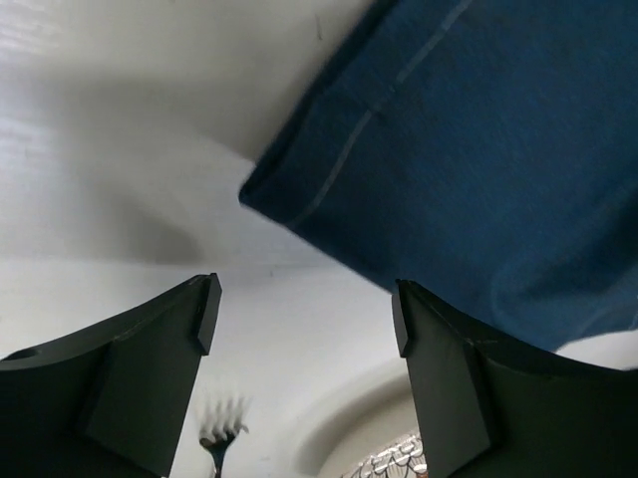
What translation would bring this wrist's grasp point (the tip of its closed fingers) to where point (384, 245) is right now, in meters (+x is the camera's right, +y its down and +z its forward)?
(0.037, -0.015, 0.036)

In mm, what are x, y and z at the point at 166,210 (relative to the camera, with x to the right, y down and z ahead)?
(-52, -11, 133)

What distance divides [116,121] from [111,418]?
77mm

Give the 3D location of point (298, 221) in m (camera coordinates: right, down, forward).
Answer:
(-0.008, -0.008, 0.155)

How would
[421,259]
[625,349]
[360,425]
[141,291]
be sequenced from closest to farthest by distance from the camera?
[141,291], [421,259], [360,425], [625,349]

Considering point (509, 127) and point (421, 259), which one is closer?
point (509, 127)

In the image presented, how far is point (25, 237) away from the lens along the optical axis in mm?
122

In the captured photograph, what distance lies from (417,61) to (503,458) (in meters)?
0.115

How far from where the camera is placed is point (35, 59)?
0.306 ft

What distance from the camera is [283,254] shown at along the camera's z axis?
0.167 m

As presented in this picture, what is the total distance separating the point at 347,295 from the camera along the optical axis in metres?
0.203

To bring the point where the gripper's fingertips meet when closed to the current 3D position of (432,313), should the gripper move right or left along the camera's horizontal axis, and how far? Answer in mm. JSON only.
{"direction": "right", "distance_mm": 37}

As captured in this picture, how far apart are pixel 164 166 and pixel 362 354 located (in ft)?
0.583

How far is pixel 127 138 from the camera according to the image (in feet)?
0.371

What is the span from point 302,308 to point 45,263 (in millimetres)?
110

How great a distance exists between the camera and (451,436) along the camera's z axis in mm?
91

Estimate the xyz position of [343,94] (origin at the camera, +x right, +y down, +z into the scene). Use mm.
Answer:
(8, -48, 127)

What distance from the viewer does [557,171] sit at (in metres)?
0.196

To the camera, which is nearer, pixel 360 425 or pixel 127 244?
pixel 127 244

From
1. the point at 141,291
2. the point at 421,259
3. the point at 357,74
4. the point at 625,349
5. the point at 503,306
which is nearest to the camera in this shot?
the point at 357,74

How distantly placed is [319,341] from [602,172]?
181mm

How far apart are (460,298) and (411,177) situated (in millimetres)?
110

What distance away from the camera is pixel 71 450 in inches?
2.80

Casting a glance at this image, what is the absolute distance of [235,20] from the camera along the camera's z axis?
0.103 meters

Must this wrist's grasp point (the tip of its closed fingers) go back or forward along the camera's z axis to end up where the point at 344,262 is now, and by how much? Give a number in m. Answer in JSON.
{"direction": "forward", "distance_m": 0.032}

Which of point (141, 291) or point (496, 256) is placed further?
point (496, 256)

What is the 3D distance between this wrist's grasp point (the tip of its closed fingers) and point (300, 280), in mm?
33
